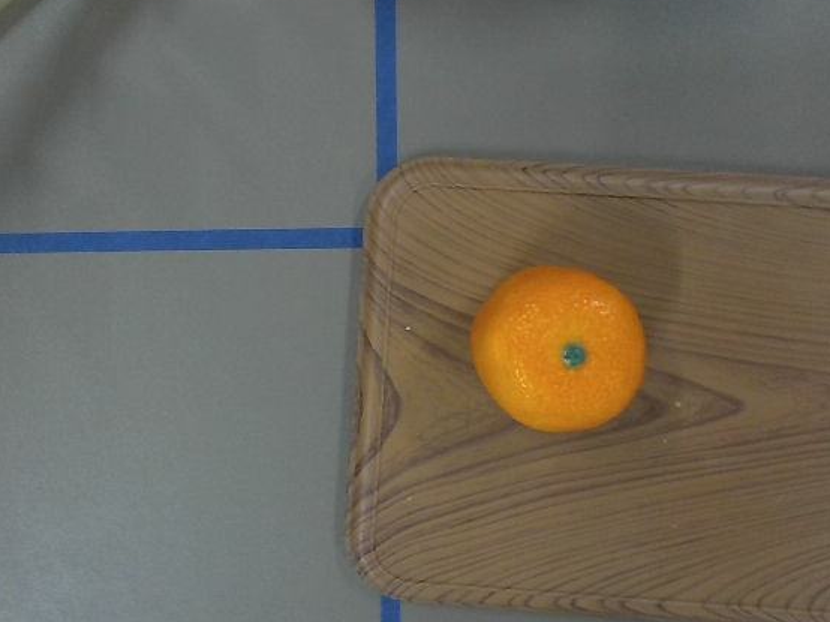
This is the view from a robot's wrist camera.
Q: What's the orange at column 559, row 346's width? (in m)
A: 0.071 metres
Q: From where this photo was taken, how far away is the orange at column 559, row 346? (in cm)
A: 28.2 centimetres
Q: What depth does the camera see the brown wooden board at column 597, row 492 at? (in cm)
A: 33.1 centimetres
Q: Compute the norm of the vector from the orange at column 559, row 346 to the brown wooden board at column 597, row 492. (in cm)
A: 9.5 centimetres
